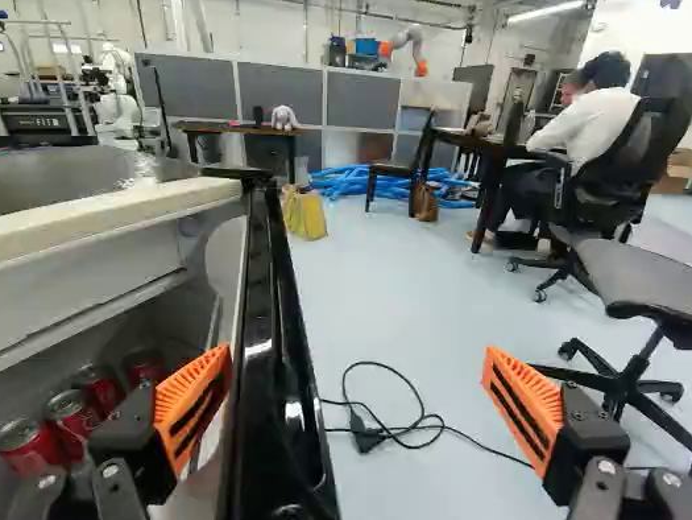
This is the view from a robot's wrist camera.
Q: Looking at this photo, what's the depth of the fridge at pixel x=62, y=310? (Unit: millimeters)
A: 376 millimeters
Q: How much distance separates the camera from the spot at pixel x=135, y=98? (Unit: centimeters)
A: 289.2 centimeters
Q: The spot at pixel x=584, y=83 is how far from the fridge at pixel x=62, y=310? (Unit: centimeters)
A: 242.1 centimeters
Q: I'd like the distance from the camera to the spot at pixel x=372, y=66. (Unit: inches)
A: 149.3 inches
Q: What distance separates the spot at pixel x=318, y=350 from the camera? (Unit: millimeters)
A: 1318 millimeters
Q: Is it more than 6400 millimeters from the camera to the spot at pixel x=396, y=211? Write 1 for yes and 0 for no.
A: 0
